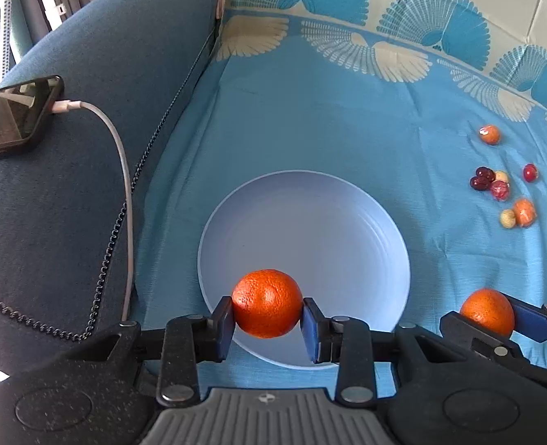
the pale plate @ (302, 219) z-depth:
12 inches.
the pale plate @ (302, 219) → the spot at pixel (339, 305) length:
4 inches.
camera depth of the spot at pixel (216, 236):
11 inches.
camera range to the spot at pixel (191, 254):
11 inches.
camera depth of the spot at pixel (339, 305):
11 inches.
